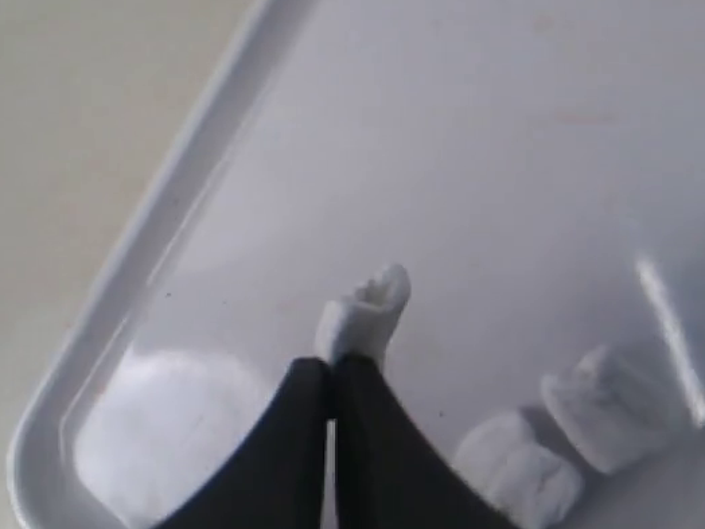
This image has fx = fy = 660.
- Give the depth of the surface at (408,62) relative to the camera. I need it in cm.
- 20.6 cm
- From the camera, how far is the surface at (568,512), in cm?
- 16.7 cm
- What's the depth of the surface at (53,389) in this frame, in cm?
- 22.5 cm
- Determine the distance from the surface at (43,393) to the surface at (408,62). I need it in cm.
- 16.2 cm
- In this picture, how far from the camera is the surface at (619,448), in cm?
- 16.5 cm
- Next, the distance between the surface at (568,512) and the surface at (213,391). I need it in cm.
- 10.7 cm
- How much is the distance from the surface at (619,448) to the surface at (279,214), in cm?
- 11.7 cm
